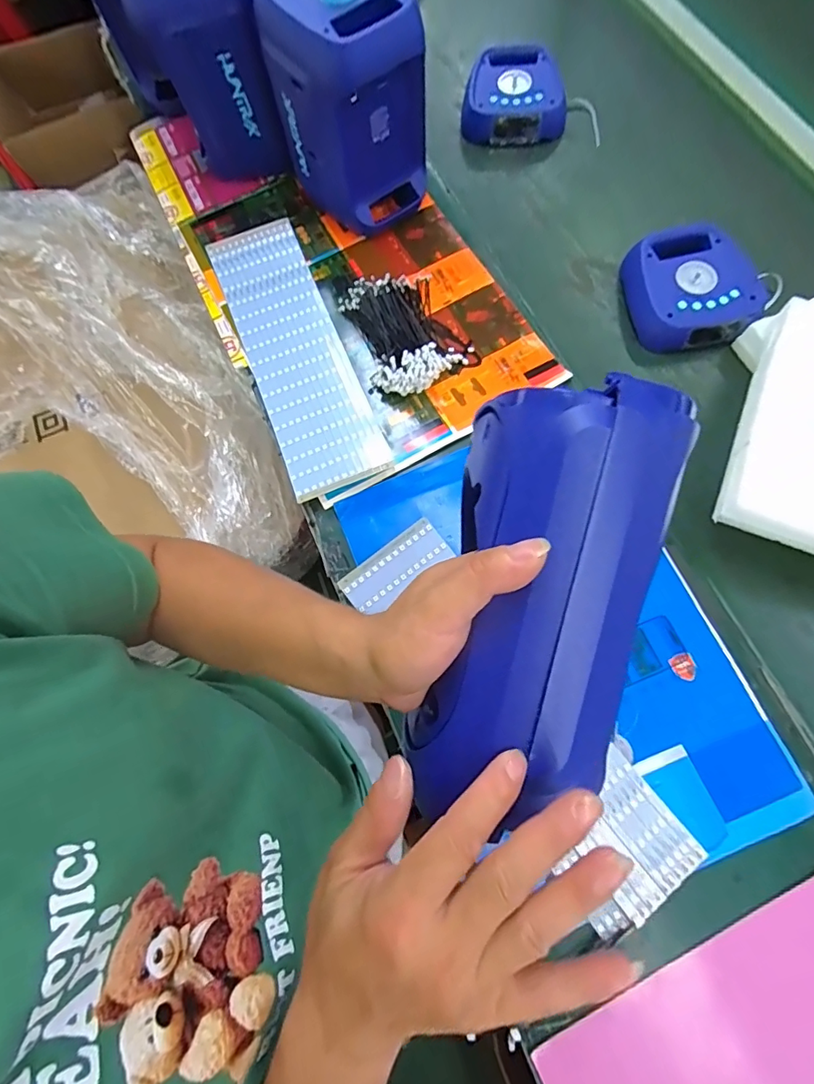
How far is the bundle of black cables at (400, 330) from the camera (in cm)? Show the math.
Opposite edges: (357, 279), (419, 394)
True span ≈ 18.2 cm
Apparent span = √((419 − 357)² + (394 − 279)²) = 131 px
Focal length ≈ 480 px
Depth = focal length × true span / apparent span = 480 × 18.2 / 131 = 66.7 cm
